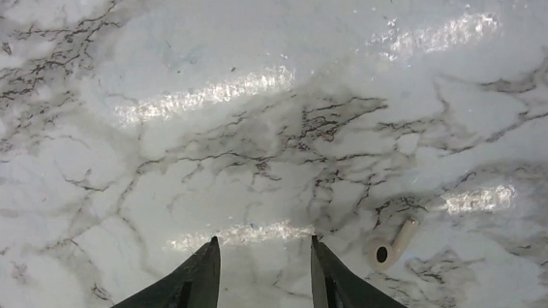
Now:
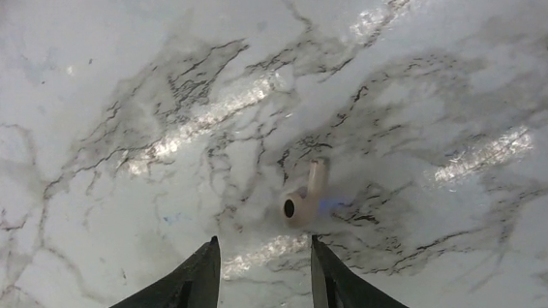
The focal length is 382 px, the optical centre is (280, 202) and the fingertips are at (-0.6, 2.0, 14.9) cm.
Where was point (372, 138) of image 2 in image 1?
[464, 214]
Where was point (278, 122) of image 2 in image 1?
[389, 177]
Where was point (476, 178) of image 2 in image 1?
[537, 272]
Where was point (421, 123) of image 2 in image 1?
[509, 215]
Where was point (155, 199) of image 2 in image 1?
[249, 205]
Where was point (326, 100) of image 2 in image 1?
[438, 172]
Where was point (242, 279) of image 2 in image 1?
[304, 295]
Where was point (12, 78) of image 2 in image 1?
[147, 58]
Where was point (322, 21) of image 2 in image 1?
[459, 109]
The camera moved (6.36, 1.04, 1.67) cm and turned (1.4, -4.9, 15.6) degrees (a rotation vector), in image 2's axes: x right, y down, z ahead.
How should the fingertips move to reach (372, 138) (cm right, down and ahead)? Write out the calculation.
Match in image 1: (464, 214)
Lens distortion: small
Without the rotation = (464, 214) rotated by (-1.4, 4.9, -15.6) degrees = (503, 167)
Disparity in x = 503 − 372 = 131 px
Pixels from centre = 503 − 280 = 223 px
Depth = (focal length × move right − pixels from centre × move ahead) ÷ disparity = (382 × 6.36 − 223 × 1.67) ÷ 131 = (2429.52 − 372.41) ÷ 131 = 2057.11 ÷ 131 = 15.7 cm
Right of the camera = (x − centre x) × depth ÷ focal length = (372 − 280) × 15.7 ÷ 382 = 3.8 cm
Down from the camera = (y − centre y) × depth ÷ focal length = (138 − 202) × 15.7 ÷ 382 = -2.6 cm
From the fingertips = (right, down, depth) − fingertips = (3.8, -2.6, 15.7) − (-0.6, 2.0, 14.9) = (4.4, -4.6, 0.8) cm
Between the fingers? no
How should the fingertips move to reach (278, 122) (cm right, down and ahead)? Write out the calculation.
Match in image 1: (389, 177)
Lens distortion: small
Without the rotation = (389, 177) rotated by (-1.4, 4.9, -15.6) degrees = (415, 152)
Disparity in x = 415 − 278 = 137 px
Pixels from centre = 415 − 280 = 135 px
Depth = (focal length × move right − pixels from centre × move ahead) ÷ disparity = (382 × 6.36 − 135 × 1.67) ÷ 137 = (2429.52 − 225.45) ÷ 137 = 2204.07 ÷ 137 = 16.1 cm
Right of the camera = (x − centre x) × depth ÷ focal length = (278 − 280) × 16.1 ÷ 382 = -0.1 cm
Down from the camera = (y − centre y) × depth ÷ focal length = (122 − 202) × 16.1 ÷ 382 = -3.4 cm
From the fingertips = (right, down, depth) − fingertips = (-0.1, -3.4, 16.1) − (-0.6, 2.0, 14.9) = (0.5, -5.4, 1.2) cm
Between the fingers? no
